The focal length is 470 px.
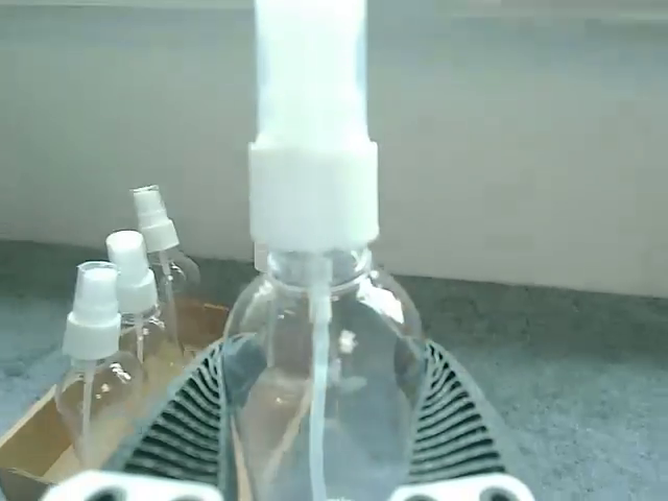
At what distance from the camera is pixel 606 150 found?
0.386 meters

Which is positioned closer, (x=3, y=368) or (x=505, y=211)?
(x=3, y=368)

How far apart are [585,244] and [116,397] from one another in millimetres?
391

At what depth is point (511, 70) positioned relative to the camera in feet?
1.209

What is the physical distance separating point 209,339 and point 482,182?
0.875 ft

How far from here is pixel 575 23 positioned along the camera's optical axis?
13.57 inches

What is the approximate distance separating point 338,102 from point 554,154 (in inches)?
14.24

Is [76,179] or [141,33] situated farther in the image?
[76,179]

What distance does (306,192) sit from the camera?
85 mm

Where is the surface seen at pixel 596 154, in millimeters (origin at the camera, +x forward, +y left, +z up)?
(389, -207, 79)

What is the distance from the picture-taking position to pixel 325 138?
84 millimetres

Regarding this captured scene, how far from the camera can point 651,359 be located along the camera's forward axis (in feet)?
1.213

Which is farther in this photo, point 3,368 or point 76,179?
point 76,179

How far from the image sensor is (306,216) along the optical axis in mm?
86

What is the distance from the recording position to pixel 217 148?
0.442 meters

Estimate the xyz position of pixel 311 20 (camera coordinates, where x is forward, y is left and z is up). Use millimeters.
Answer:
(79, 6, 39)

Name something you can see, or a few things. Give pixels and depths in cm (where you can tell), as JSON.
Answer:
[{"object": "pale flat wall", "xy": [543, 136], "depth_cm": 38.9}, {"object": "clear plastic bottle", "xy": [319, 361]}]

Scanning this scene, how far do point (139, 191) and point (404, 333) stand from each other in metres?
0.244
